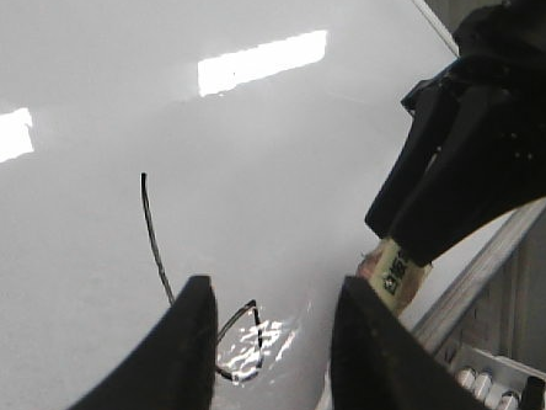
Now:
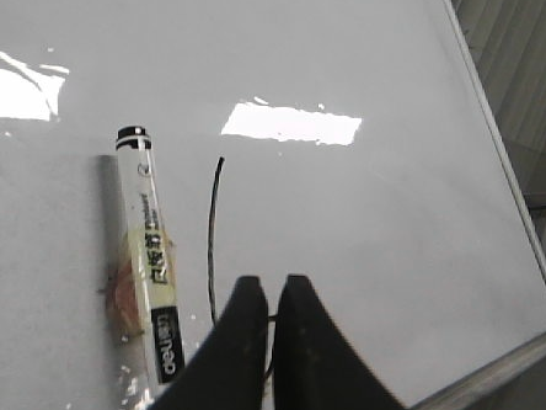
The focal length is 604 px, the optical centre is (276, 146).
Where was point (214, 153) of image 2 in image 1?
[131, 176]
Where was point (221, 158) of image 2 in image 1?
[141, 177]
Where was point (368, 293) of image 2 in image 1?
[340, 237]
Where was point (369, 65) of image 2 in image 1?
[272, 9]
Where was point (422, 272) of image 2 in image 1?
hidden
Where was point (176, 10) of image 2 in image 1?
[37, 50]
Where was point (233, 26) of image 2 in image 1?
[107, 37]
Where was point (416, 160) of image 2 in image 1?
[351, 83]
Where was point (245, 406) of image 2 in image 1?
on the gripper
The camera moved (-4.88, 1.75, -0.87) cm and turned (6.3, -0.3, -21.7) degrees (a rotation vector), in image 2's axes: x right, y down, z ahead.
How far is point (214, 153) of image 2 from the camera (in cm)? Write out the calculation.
In image 1: (131, 176)
Lens distortion: small
With the camera's turn undone = (131, 176) rotated by (-6.3, 0.3, 21.7) degrees = (120, 186)
Disparity in x = 120 - 214 = -94 px
Pixels from centre = 120 - 276 = -156 px
Depth = (focal length · move right - pixels from centre · move ahead) / disparity = (604 · (-4.88) - (-156) · (-0.87)) / (-94) = (-2947.52 - 135.72) / (-94) = -3083.24 / (-94) = 32.8 cm
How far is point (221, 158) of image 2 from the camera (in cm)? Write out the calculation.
In image 1: (141, 177)
Lens distortion: small
With the camera's turn undone = (141, 177) rotated by (-6.3, 0.3, 21.7) degrees = (129, 190)
Disparity in x = 129 - 221 = -92 px
Pixels from centre = 129 - 276 = -147 px
Depth = (focal length · move right - pixels from centre · move ahead) / disparity = (604 · (-4.88) - (-147) · (-0.87)) / (-92) = (-2947.52 - 127.89) / (-92) = -3075.41 / (-92) = 33.4 cm
